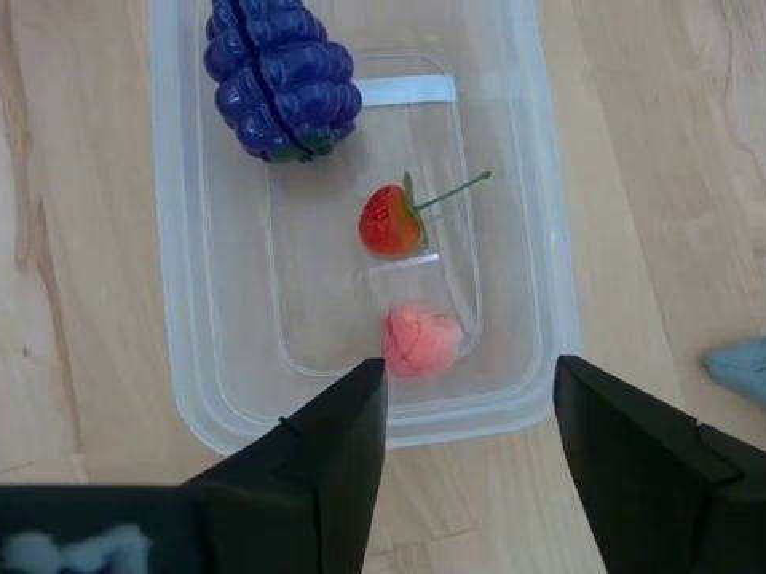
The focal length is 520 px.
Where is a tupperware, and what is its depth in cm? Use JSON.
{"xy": [278, 289], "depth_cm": 20.4}
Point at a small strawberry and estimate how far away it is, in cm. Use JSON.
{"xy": [391, 228], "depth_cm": 19.0}
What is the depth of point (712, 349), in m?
0.209
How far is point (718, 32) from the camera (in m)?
0.225
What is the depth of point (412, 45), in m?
0.217
